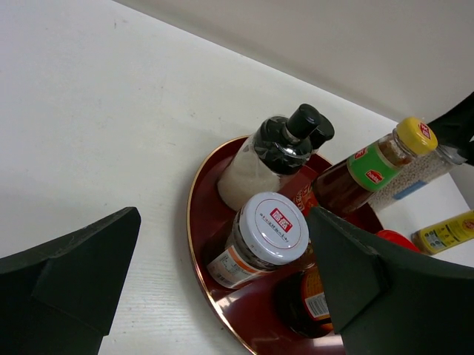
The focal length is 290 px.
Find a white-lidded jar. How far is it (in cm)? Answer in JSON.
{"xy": [269, 225], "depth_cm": 23.0}
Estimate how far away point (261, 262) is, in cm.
22.6
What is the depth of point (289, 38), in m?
0.576
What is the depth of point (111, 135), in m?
0.327
